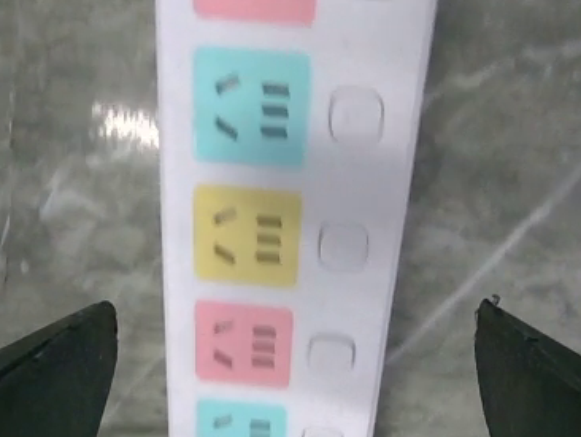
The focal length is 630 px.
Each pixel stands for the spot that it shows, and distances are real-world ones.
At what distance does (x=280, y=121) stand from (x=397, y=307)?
0.095 metres

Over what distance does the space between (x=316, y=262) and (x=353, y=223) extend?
0.018m

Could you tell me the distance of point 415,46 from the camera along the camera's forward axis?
0.174 m

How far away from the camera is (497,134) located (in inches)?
8.28

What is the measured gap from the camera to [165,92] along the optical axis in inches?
7.34

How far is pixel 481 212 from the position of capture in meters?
0.222

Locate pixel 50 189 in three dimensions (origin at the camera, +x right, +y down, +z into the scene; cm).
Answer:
(-9.0, -1.1, 23.7)

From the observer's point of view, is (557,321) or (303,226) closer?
(303,226)

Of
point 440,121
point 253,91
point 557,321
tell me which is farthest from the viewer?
point 557,321

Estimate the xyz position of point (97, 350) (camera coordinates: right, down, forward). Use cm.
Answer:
(-4.3, 2.9, 13.9)

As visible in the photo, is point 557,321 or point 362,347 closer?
point 362,347

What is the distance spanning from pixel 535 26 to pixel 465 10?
2.3 cm

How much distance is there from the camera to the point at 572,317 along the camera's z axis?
234mm

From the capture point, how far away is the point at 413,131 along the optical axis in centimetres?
18.4

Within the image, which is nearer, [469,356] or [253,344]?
[253,344]

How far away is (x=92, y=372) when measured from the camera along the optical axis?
0.447 feet

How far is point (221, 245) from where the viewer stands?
20.4cm

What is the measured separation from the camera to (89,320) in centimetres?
13.6

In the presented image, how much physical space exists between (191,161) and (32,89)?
0.234ft

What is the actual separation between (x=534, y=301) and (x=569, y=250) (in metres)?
0.024

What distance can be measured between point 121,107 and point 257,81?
6.3cm

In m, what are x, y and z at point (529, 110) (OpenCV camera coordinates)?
(0.080, -0.036, 0.206)

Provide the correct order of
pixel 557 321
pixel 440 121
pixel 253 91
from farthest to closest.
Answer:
pixel 557 321 → pixel 440 121 → pixel 253 91
